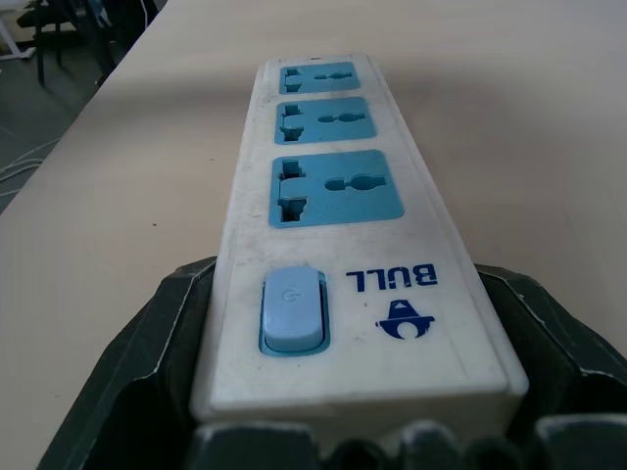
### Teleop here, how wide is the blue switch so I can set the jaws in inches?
0.4 in

